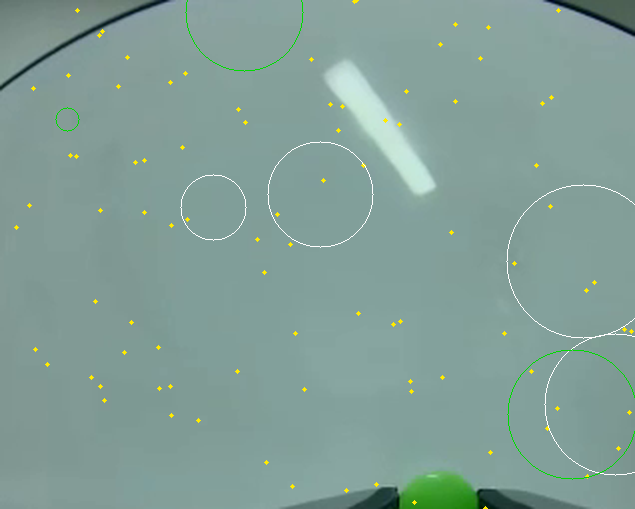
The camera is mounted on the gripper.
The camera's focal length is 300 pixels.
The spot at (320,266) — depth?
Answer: 13.0 centimeters
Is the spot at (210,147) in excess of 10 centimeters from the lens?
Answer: yes
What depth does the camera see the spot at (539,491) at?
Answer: 6.7 centimeters
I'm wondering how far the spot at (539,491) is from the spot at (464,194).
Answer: 13.7 centimeters
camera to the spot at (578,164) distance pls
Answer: 13.4 centimeters
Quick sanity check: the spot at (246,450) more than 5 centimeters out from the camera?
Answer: yes
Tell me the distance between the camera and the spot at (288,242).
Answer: 13.9 centimeters
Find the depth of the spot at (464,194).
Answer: 13.4 centimeters
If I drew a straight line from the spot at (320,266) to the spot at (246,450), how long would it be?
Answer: 7.7 centimeters
